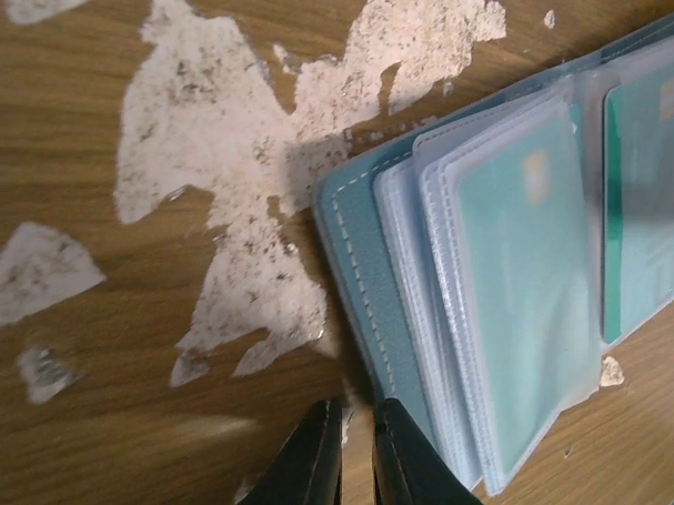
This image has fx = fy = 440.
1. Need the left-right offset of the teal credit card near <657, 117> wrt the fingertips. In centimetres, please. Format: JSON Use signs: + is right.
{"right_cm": 8.5}
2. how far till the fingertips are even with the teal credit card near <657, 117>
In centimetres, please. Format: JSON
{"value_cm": 5.8}
